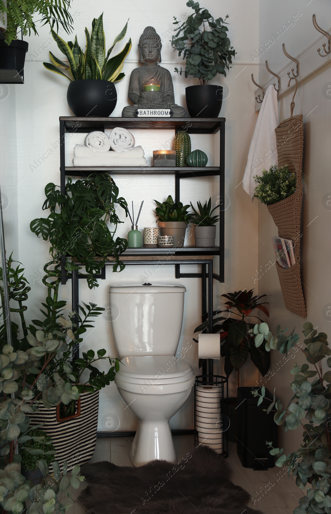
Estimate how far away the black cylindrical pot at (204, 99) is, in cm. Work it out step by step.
Edges: (185, 100), (222, 100)
Real size ~ 19.1 cm
Apparent size = 222 - 185 = 37 px
Focal length ~ 420 px
Distance from the camera = focal length * real size / apparent size = 420 * 19.1 / 37 = 216.8 cm
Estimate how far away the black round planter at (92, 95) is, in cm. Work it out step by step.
Edges: (67, 97), (117, 97)
Real size ~ 25.2 cm
Apparent size = 117 - 67 = 50 px
Distance from the camera = focal length * real size / apparent size = 420 * 25.2 / 50 = 211.7 cm
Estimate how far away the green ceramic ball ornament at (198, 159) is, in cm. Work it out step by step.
Edges: (186, 159), (207, 159)
Real size ~ 11.2 cm
Apparent size = 207 - 186 = 21 px
Distance from the camera = focal length * real size / apparent size = 420 * 11.2 / 21 = 224.0 cm
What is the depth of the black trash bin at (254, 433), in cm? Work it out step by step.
Edges: (257, 387), (257, 470)
Real size ~ 40.1 cm
Apparent size = 470 - 387 = 83 px
Distance from the camera = focal length * real size / apparent size = 420 * 40.1 / 83 = 202.9 cm
